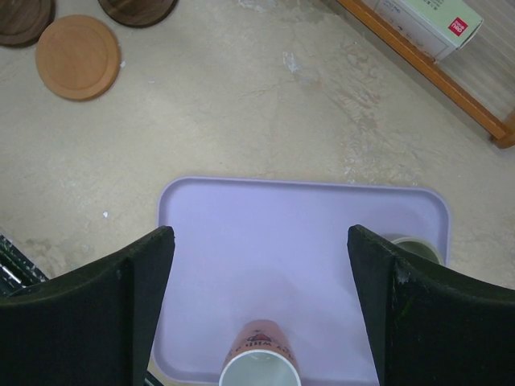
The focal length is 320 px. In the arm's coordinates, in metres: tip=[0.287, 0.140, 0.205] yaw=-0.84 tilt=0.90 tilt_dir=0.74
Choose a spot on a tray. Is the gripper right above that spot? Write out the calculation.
Tray: at (261, 253)
Spot straight below the gripper: (264, 213)
Error right in the picture ≈ -0.003 m
Error up in the picture ≈ -0.043 m
Picture right, in the arm's axes = (cos(yaw), sin(yaw)) = (cos(-0.84), sin(-0.84)) = (0.667, -0.745)
Picture up, in the arm's axes = (-sin(yaw), cos(yaw)) = (0.745, 0.667)
Move = error right × picture right + error up × picture up = -0.003 × (0.667, -0.745) + (-0.043) × (0.745, 0.667) = (-0.034, -0.026) m
Goal = tip + move = (0.287, 0.140) + (-0.034, -0.026) = (0.253, 0.114) m
Distance to move = √((-0.034)² + (-0.026)²) = 0.043 m
Lined up (within 0.02 m)? 0.043 ≥ 0.02, so no
